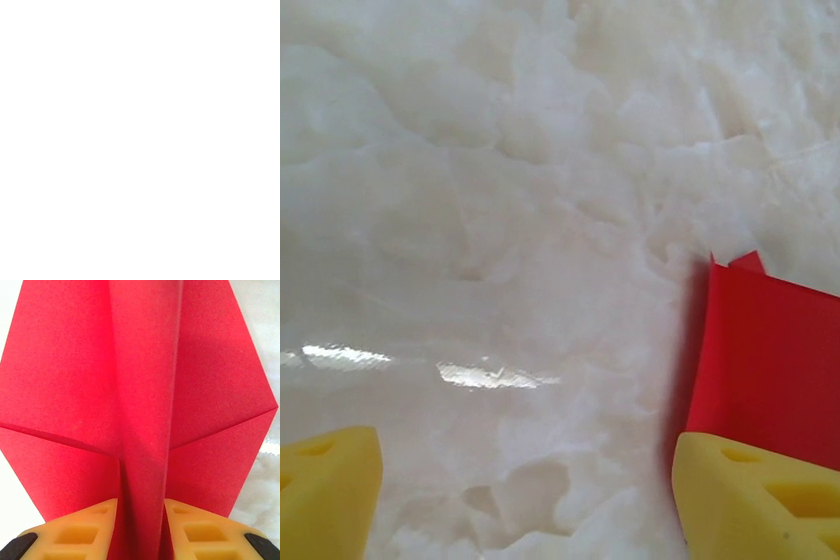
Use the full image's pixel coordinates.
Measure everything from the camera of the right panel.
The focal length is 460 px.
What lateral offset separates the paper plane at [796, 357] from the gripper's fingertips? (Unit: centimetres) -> Approximately 11.9 centimetres right.
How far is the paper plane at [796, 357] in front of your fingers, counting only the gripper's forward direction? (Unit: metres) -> Around 0.099 metres to go.
